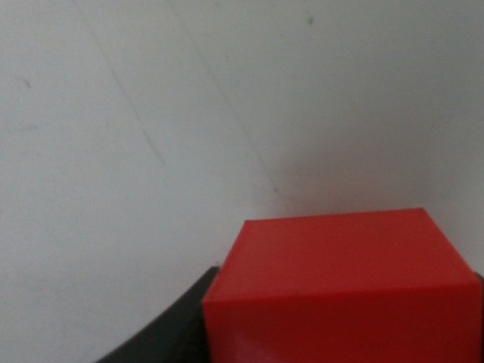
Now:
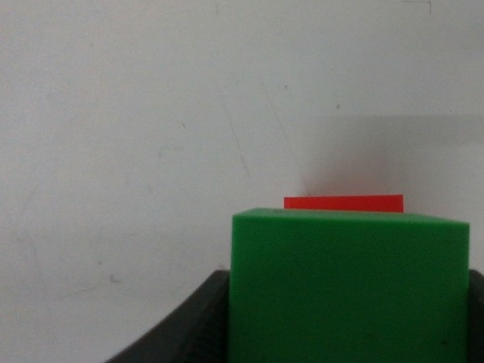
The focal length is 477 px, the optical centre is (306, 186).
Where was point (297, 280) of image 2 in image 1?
moved
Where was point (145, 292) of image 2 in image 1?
out of view
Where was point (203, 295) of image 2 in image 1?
on the gripper
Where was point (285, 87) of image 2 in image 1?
out of view
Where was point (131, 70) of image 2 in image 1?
out of view
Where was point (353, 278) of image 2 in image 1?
moved
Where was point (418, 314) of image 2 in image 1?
moved
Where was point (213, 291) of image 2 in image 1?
on the gripper
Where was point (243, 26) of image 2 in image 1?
out of view
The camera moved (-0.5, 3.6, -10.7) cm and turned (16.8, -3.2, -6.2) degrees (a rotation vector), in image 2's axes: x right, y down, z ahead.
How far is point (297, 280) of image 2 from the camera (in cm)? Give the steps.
Match in image 1: it moved, so can't triangulate
Depth ≈ 10.5 cm
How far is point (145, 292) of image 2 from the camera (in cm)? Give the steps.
Match in image 1: out of view, so can't triangulate
Depth ≈ 23.9 cm
